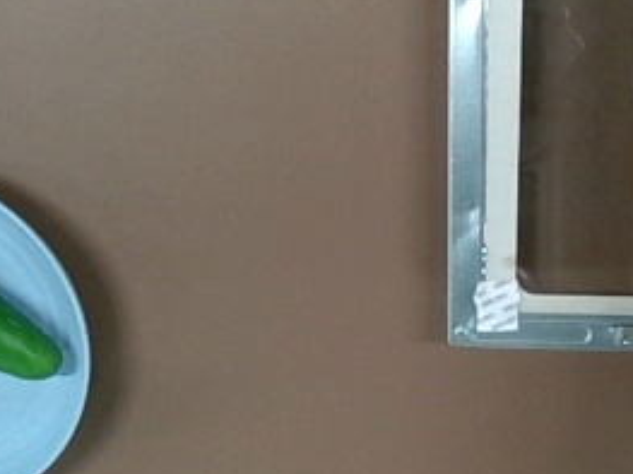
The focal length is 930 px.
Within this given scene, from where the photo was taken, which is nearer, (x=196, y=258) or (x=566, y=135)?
(x=566, y=135)

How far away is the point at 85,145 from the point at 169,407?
6.89 inches

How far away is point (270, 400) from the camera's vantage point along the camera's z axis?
0.617 m

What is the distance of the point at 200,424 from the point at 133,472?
0.192ft

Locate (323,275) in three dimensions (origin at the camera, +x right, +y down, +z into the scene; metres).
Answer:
(0.006, 0.024, 0.593)

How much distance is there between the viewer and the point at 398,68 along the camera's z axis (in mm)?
557

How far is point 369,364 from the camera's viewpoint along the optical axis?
60.1 centimetres

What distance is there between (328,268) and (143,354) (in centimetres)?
13.4

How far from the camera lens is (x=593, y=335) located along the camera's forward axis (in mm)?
536

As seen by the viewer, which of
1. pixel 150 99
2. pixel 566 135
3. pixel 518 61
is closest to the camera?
pixel 518 61

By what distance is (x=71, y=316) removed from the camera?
0.609 metres

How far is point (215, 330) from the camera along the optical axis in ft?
2.009

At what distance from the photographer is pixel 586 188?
0.554m

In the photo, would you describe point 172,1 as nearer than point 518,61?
No

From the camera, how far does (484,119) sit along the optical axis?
518 millimetres

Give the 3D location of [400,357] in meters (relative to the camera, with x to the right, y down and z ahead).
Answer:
(0.055, 0.078, 0.597)

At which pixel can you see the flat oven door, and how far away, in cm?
[470,87], 51.6 cm

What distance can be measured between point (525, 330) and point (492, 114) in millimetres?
131
